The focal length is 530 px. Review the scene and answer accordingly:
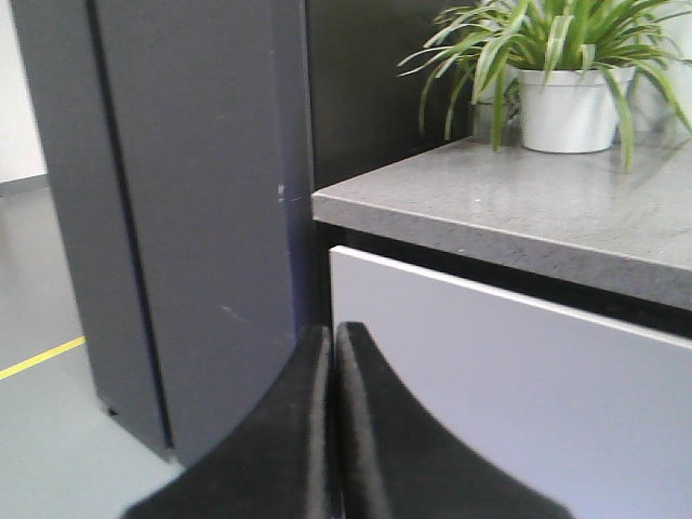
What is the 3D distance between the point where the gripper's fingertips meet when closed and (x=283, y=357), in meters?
0.799

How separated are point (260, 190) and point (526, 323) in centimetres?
43.6

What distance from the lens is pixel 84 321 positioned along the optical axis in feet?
4.773

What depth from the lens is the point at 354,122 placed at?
86.0 cm

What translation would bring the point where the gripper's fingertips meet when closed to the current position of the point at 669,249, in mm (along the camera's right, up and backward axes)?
(314, 18, -377)

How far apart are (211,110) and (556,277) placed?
0.563 metres

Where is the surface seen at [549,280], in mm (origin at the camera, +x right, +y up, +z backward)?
(227, -46, -555)

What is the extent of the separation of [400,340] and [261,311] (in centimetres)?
29.8

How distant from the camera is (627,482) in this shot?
54.3 centimetres

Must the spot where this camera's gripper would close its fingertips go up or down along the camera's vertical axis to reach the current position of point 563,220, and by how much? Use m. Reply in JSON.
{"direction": "up", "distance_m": 0.048}

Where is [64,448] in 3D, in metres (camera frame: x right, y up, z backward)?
(-0.714, -0.569, -1.444)

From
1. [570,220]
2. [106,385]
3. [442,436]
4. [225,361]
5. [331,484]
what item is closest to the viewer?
[442,436]

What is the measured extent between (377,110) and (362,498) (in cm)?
86.3

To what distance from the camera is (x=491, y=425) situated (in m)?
0.637

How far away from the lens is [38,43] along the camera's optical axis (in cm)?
115.2

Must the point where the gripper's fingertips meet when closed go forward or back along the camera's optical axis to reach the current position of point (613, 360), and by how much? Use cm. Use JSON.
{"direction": "forward", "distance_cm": 39.7}

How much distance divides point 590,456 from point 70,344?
188.1cm

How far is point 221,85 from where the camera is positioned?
0.802 m

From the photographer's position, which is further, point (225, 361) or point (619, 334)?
point (225, 361)

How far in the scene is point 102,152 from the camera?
3.634ft

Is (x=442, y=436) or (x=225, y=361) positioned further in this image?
(x=225, y=361)

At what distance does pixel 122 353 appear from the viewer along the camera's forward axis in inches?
52.91

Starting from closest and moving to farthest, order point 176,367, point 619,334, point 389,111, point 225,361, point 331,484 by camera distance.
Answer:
point 331,484, point 619,334, point 389,111, point 225,361, point 176,367

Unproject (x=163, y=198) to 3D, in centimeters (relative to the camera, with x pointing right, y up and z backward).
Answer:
(-31.6, 7.1, -101.2)

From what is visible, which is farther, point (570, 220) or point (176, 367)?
point (176, 367)

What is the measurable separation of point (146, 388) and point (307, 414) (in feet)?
4.418

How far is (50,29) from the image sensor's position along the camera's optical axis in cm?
109.7
